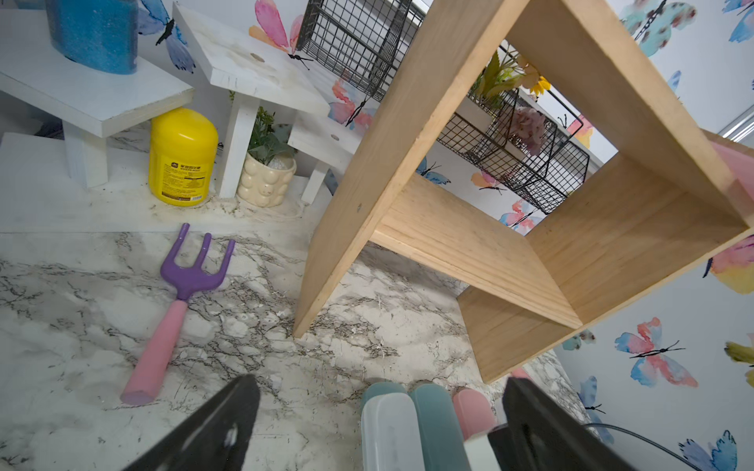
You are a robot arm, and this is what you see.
- If a conveyor moved the blue canister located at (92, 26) sideways until it reached the gripper, would it carry the blue canister left or right in the camera image?
= right
- If this photo were mirrored horizontally, on which side of the blue canister would the gripper appear, right or left?
= left
